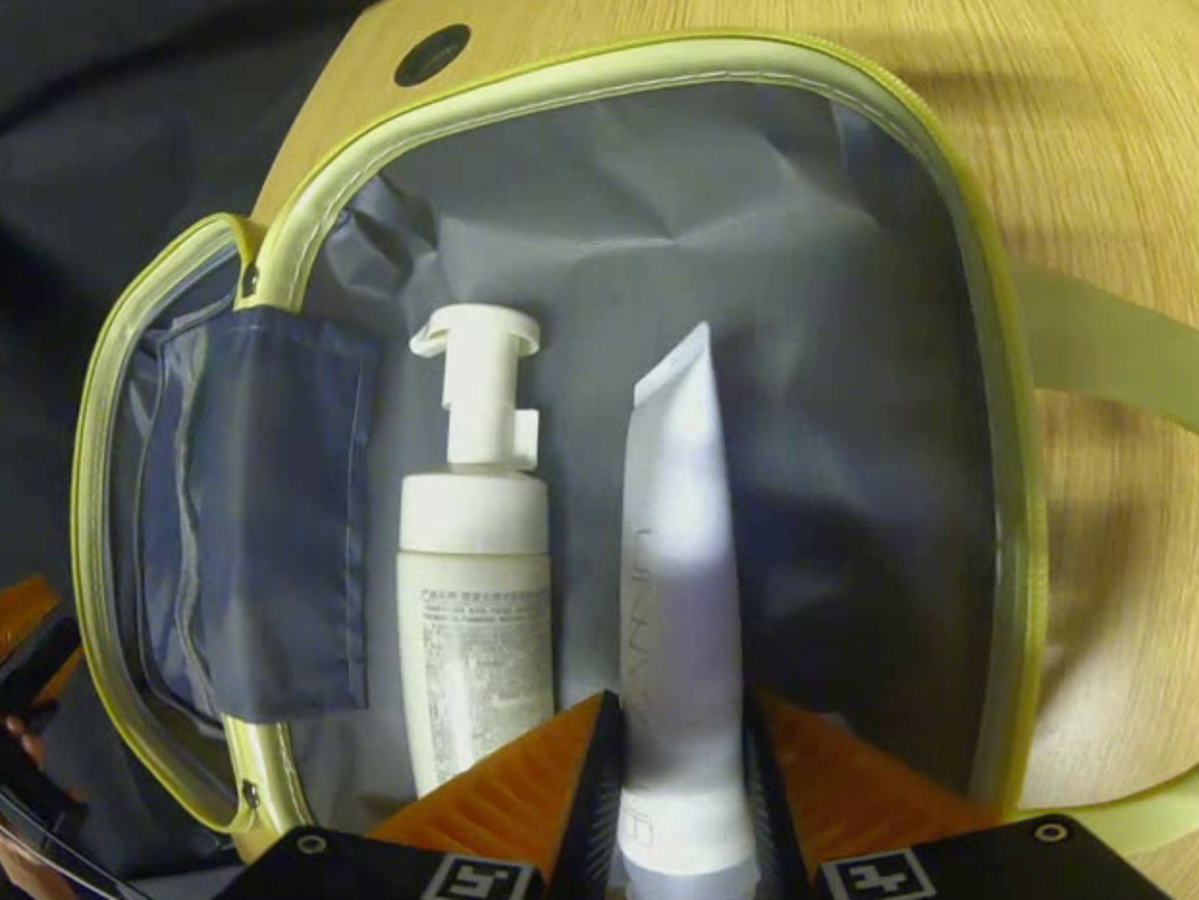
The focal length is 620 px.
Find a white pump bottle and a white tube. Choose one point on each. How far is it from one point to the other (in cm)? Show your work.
White pump bottle: at (471, 509), depth ≈ 16.4 cm
White tube: at (685, 794), depth ≈ 11.0 cm
Gap across the image ≈ 8.5 cm
Depth gap = 16.4 - 11.0 = 5.4 cm
Straight-line distance = sqrt(gap across the image^2 + depth gap^2) = sqrt(8.5^2 + 5.4^2) = 10.1 cm
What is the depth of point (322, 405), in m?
0.185
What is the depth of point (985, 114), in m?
0.154
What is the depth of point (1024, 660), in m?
0.086
